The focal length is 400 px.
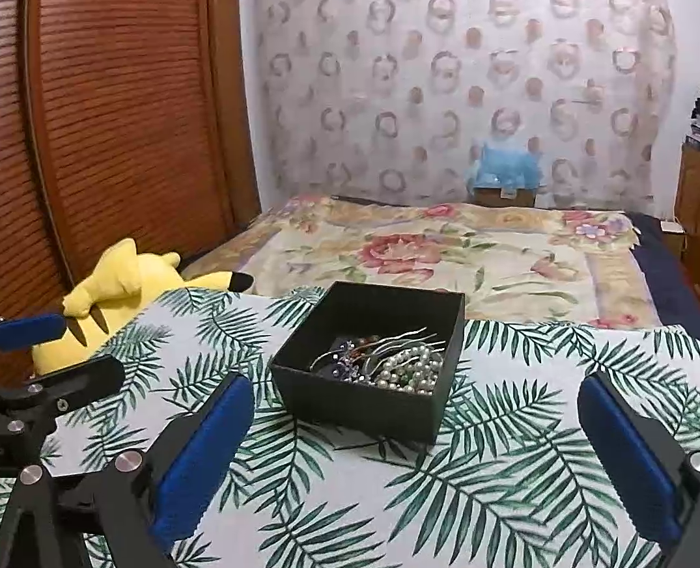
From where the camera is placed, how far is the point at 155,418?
0.333 metres

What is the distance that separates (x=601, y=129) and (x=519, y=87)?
1.552 feet

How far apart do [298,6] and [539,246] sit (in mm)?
1869

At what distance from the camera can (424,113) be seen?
1.949 meters

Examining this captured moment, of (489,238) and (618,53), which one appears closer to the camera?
(489,238)

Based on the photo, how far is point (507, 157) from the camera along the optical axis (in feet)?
6.152

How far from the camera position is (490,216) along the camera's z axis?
1348 mm

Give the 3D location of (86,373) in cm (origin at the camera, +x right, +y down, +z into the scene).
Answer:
(-11.7, 3.9, 14.5)

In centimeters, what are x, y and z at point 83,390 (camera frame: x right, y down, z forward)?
(-11.4, 4.5, 13.8)

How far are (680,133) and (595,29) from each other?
28.04 inches

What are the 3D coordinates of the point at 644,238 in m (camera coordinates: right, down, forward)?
(0.961, -0.144, 1.058)

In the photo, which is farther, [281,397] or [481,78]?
[481,78]

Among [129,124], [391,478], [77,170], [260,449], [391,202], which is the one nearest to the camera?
[391,478]

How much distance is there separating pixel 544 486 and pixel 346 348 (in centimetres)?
19.4

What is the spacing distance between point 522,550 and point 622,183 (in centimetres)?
207.6

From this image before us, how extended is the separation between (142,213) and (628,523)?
127.5 cm

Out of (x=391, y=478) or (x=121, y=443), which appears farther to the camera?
(x=121, y=443)

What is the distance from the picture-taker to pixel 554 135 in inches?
68.77

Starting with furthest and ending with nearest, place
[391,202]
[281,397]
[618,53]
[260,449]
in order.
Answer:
[391,202], [618,53], [281,397], [260,449]

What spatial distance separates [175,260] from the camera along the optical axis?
0.989 metres

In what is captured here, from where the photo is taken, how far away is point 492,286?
38.44 inches

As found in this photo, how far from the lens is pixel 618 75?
143.5 cm

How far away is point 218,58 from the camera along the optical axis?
1.260m
